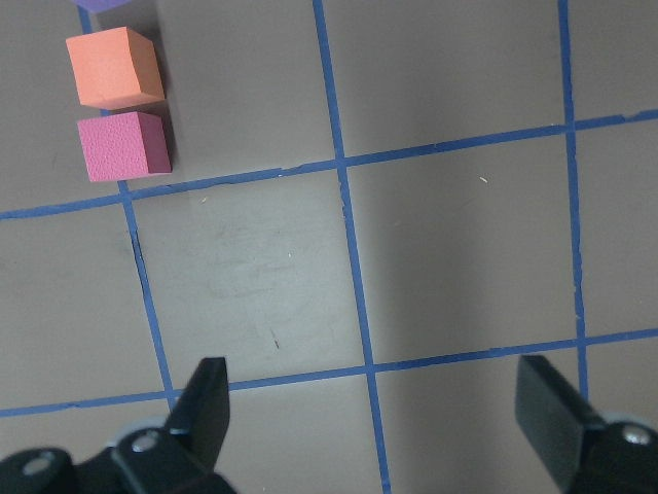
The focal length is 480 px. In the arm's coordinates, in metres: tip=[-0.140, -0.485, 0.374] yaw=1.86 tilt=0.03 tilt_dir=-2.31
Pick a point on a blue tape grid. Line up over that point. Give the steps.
Blue tape grid: pixel (349, 205)
Spot straight below the gripper: (361, 219)
Offset right in the picture ≈ -0.013 m
Offset up in the picture ≈ 0.015 m
Picture right, in the arm's axes = (cos(yaw), sin(yaw)) = (cos(1.86), sin(1.86)) = (-0.285, 0.958)
Picture up, in the arm's axes = (-sin(yaw), cos(yaw)) = (-0.958, -0.285)
Move = offset right × picture right + offset up × picture up = -0.013 × (-0.285, 0.958) + 0.015 × (-0.958, -0.285) = (-0.011, -0.017) m
New position = tip + move = (-0.140, -0.485) + (-0.011, -0.017) = (-0.151, -0.502) m
Length of the move = √((-0.011)² + (-0.017)²) = 0.02025 m
Lined up before the move (within 0.02 m)? 0.02025 ≥ 0.02, so no
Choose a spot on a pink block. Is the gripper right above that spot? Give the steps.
Pink block: pixel (123, 146)
Spot straight below the gripper: (361, 219)
Offset right in the picture ≈ -0.227 m
Offset up in the picture ≈ 0.080 m
Picture right, in the arm's axes = (cos(yaw), sin(yaw)) = (cos(1.86), sin(1.86)) = (-0.285, 0.958)
Picture up, in the arm's axes = (-sin(yaw), cos(yaw)) = (-0.958, -0.285)
Move = offset right × picture right + offset up × picture up = -0.227 × (-0.285, 0.958) + 0.080 × (-0.958, -0.285) = (-0.012, -0.240) m
New position = tip + move = (-0.140, -0.485) + (-0.012, -0.240) = (-0.152, -0.725) m
Length of the move = √((-0.012)² + (-0.240)²) = 0.240 m
Lined up (within 0.02 m)? 0.240 ≥ 0.02, so no
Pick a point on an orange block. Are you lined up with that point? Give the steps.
Orange block: pixel (114, 68)
Spot straight below the gripper: (361, 219)
Offset right in the picture ≈ -0.230 m
Offset up in the picture ≈ 0.152 m
Picture right, in the arm's axes = (cos(yaw), sin(yaw)) = (cos(1.86), sin(1.86)) = (-0.285, 0.958)
Picture up, in the arm's axes = (-sin(yaw), cos(yaw)) = (-0.958, -0.285)
Move = offset right × picture right + offset up × picture up = -0.230 × (-0.285, 0.958) + 0.152 × (-0.958, -0.285) = (-0.080, -0.264) m
New position = tip + move = (-0.140, -0.485) + (-0.080, -0.264) = (-0.220, -0.749) m
Length of the move = √((-0.080)² + (-0.264)²) = 0.276 m
Lined up (within 0.02 m)? 0.276 ≥ 0.02, so no
